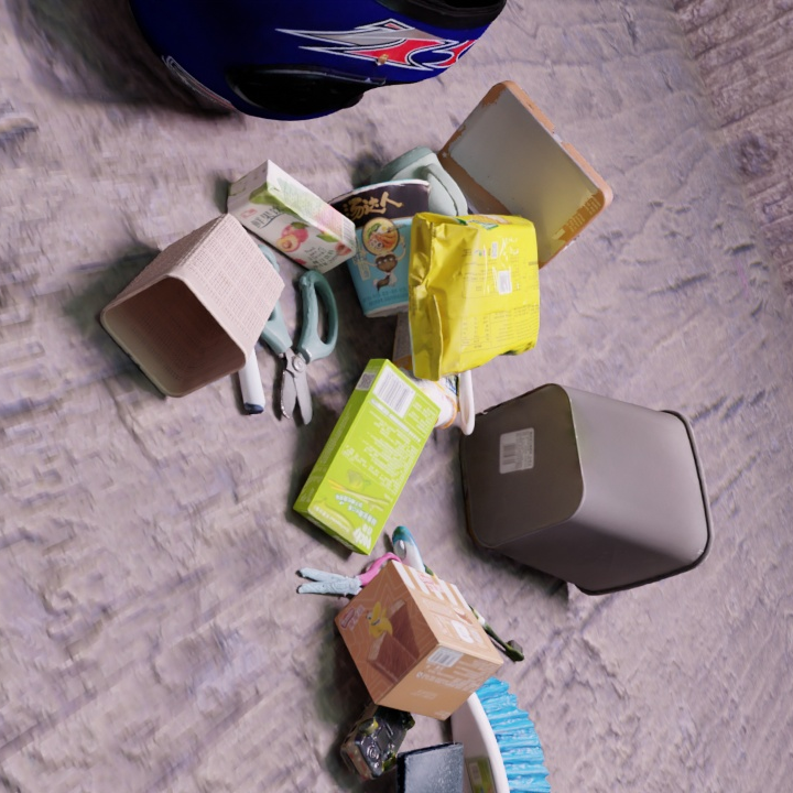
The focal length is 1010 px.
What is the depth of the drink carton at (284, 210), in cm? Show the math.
Opposite edges: (237, 178), (346, 260)
Real span across the view ≈ 12.8 cm
Span in the image = √((346 − 237)² + (260 − 178)²) = 136 px
Depth = focal length × real span / span in the image = 1010 × 12.8 / 136 = 95.1 cm
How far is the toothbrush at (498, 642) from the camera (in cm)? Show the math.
Opposite edges: (422, 571), (524, 658)
Real span across the view ≈ 13.6 cm
Span in the image = √((524 − 422)² + (658 − 571)²) = 134 px
Depth = focal length × real span / span in the image = 1010 × 13.6 / 134 = 102.5 cm
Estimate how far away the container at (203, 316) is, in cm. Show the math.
Opposite edges: (133, 361), (259, 248)
Real span across the view ≈ 13.1 cm
Span in the image = √((259 − 133)² + (361 − 248)²) = 169 px
Depth = focal length × real span / span in the image = 1010 × 13.1 / 169 = 78.3 cm
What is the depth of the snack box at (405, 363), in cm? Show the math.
Opposite edges: (396, 324), (455, 402)
Real span across the view ≈ 10.5 cm
Span in the image = √((455 − 396)² + (402 − 324)²) = 98 px
Depth = focal length × real span / span in the image = 1010 × 10.5 / 98 = 108.2 cm
